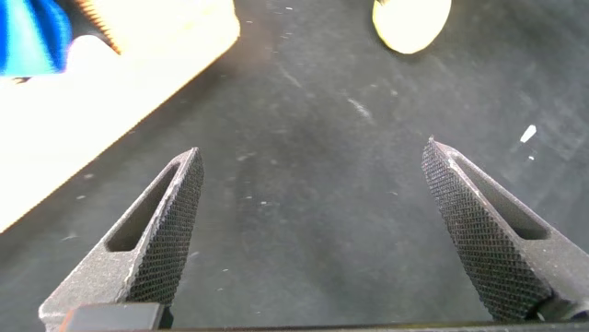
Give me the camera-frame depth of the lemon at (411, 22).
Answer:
25.5 centimetres.
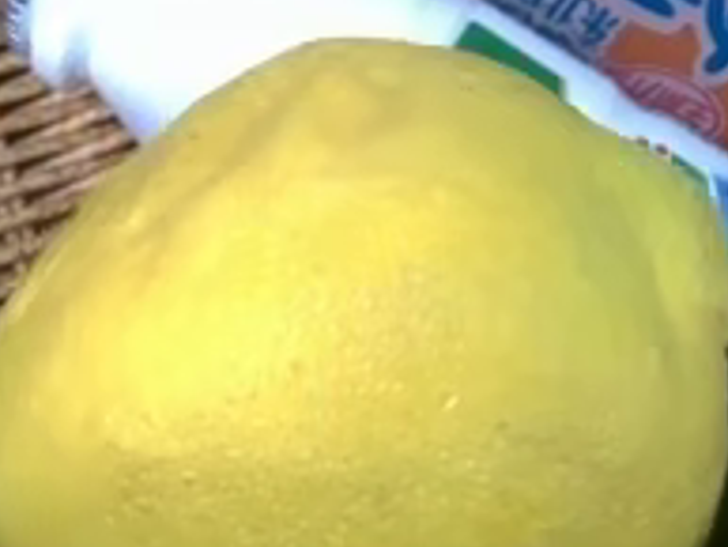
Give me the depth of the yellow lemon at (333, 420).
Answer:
8.4 centimetres.
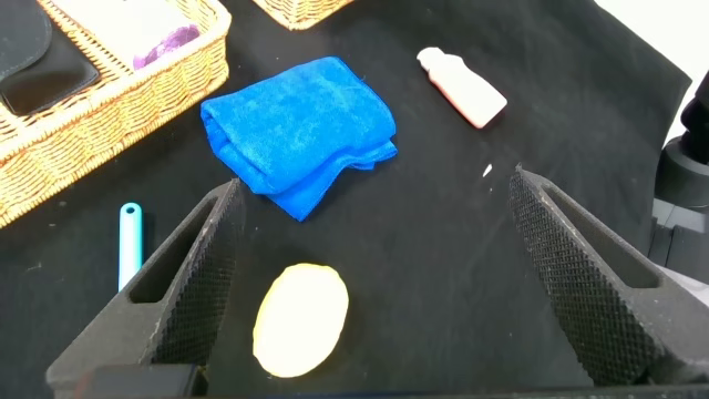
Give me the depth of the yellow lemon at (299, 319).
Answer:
23.8 centimetres.
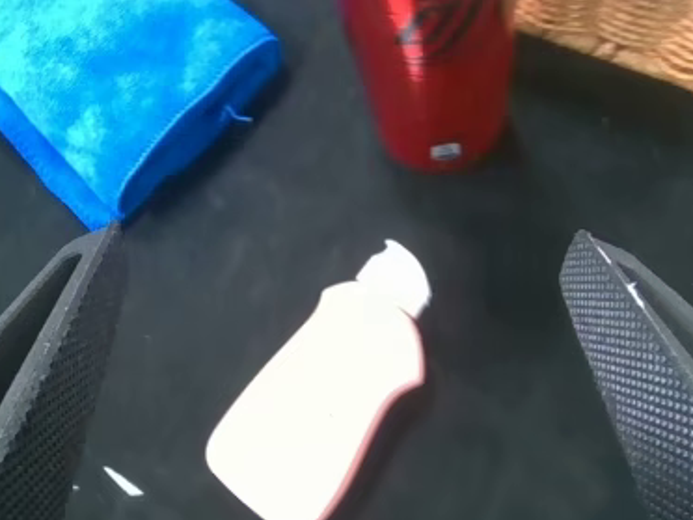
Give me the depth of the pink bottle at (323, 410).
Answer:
22.7 centimetres.
